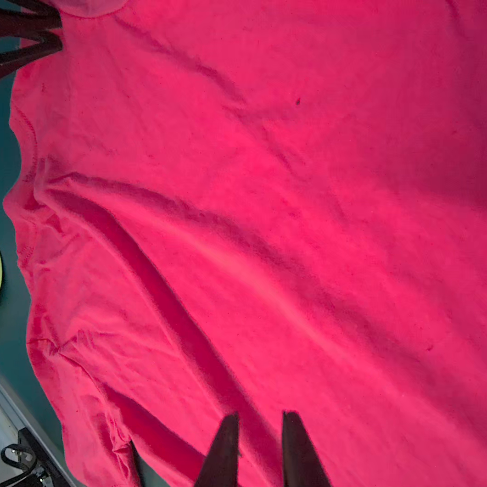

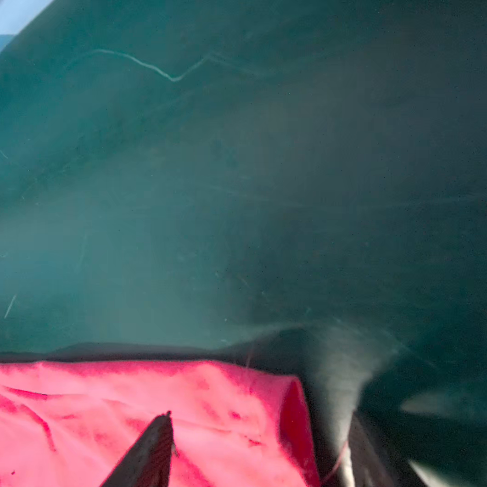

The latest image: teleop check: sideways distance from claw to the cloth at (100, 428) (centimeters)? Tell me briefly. About 7.5 cm left, I think.
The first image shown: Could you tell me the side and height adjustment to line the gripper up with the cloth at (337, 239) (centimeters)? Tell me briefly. 4.9 cm right and 2.2 cm up, roughly.
